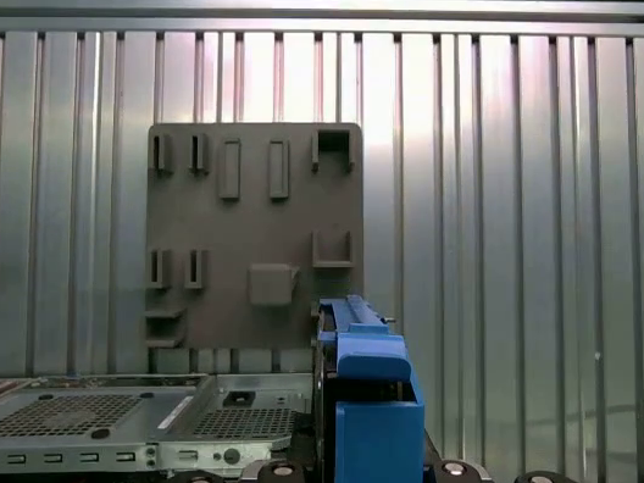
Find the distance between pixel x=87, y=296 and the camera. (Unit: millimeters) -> 471 mm.
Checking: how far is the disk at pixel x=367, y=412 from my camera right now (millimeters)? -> 110 mm.
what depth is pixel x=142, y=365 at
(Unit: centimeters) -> 46.9 cm.
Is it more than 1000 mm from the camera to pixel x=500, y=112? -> No.
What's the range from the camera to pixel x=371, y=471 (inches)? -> 4.3 in.
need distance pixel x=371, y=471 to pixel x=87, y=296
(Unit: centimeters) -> 43.3 cm.
